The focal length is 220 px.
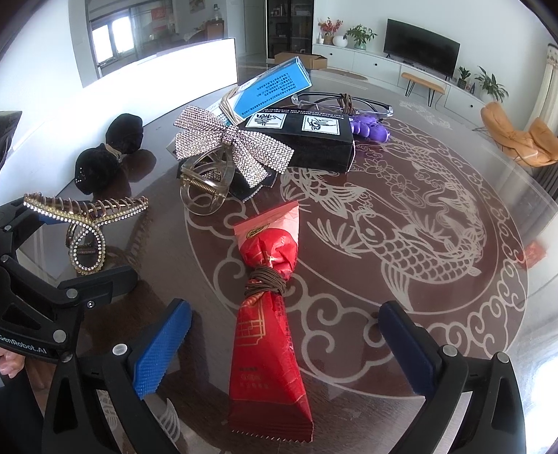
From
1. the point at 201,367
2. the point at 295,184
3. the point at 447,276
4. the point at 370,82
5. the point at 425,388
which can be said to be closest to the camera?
the point at 425,388

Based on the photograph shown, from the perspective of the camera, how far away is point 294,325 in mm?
135

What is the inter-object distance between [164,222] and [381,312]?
194mm

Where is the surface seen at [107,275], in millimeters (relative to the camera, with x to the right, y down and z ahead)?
(-117, 31, 118)

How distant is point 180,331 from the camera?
0.360ft

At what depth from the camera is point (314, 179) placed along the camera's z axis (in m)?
0.223

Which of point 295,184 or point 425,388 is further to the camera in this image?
point 295,184

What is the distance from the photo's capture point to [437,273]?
0.154m

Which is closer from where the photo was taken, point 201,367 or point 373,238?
point 201,367

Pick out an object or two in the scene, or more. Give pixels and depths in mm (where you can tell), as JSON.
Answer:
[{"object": "black velvet hair tie", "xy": [105, 155]}, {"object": "rhinestone bow clip", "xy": [250, 151], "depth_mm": 180}, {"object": "black box", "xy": [304, 140], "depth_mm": 208}]

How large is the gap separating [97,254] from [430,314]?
11.19 inches

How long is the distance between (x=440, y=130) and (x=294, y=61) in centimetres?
37.5

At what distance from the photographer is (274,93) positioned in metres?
0.177

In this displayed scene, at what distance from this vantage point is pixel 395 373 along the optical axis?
0.109 m

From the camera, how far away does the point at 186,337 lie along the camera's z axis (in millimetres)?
128

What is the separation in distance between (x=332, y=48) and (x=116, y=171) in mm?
3675

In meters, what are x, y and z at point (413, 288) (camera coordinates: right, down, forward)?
(0.105, 0.047, 0.147)

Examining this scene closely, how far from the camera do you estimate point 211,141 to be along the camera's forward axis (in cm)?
16.8
